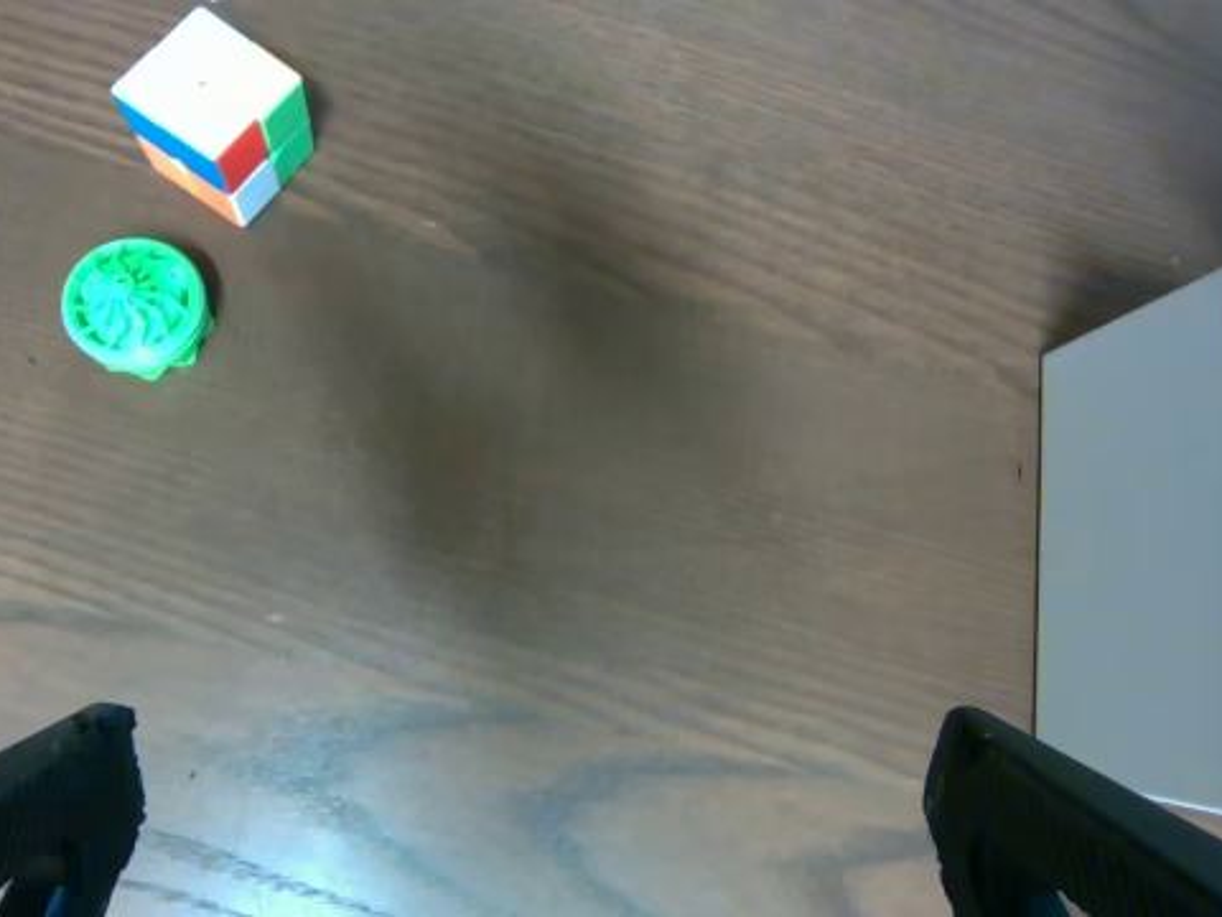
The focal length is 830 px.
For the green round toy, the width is 5.4 cm.
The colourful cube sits 30.6 cm from the camera.
